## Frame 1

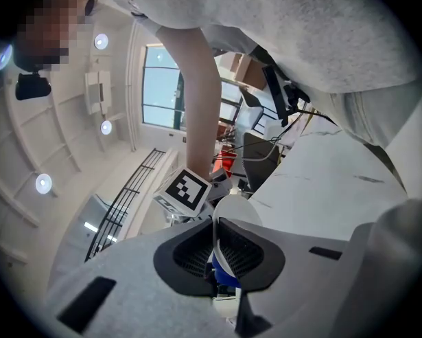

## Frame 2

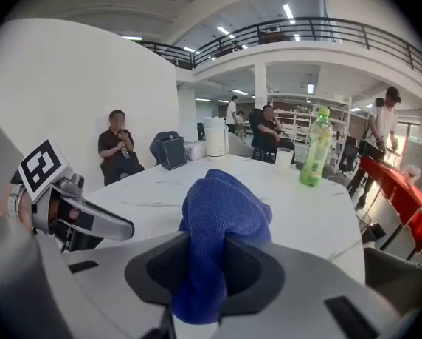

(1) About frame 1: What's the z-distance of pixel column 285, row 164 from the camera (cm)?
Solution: Roughly 37.2cm.
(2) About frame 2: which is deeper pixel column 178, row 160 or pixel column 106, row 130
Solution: Looks like pixel column 106, row 130.
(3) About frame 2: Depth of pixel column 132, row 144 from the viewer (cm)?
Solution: Depth: 131.0cm.
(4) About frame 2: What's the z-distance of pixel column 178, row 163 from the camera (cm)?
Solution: Looks like 44.0cm.
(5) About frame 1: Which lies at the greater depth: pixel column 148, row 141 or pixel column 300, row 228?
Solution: Farther: pixel column 148, row 141
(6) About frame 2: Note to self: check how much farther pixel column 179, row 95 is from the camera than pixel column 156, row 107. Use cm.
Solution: by 260.3cm
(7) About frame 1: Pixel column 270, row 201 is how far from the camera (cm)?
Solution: 39.7cm, roughly.
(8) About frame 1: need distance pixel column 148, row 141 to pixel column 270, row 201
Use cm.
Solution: approx 587.6cm
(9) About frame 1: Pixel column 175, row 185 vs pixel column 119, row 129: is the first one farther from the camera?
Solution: no
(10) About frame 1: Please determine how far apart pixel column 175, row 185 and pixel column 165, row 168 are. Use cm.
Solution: Somewhere around 434.7cm.
